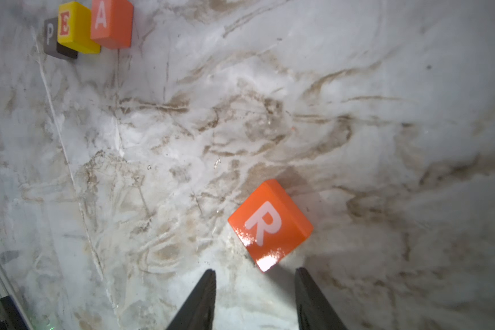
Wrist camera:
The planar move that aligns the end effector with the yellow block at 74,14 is 15 centimetres left and 12 centimetres up.
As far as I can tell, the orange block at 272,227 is 9 centimetres from the camera.
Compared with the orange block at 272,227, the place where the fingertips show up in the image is lower.
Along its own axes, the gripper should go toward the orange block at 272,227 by 1 centimetre right and 3 centimetres up.
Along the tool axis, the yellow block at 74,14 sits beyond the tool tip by 13 centimetres.
